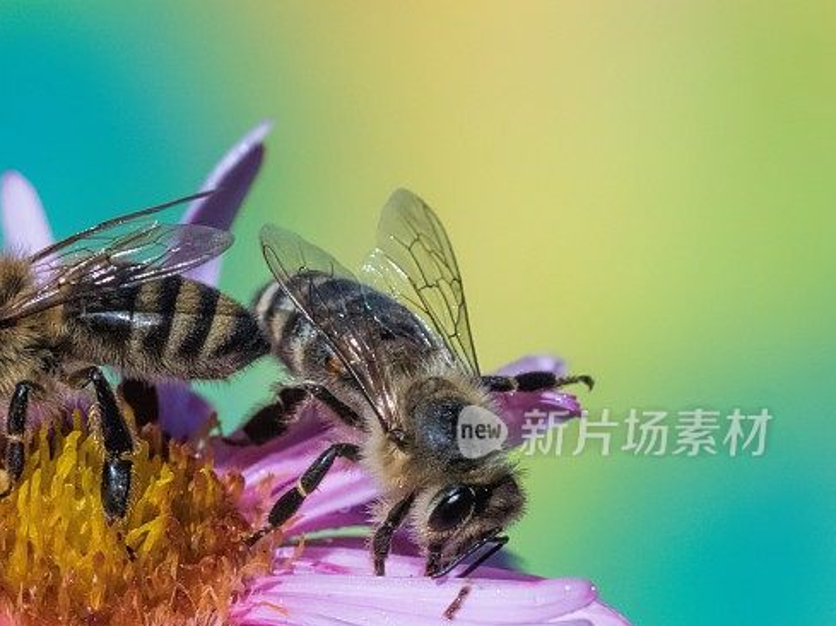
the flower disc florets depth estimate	2.7in
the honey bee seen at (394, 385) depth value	2.7in
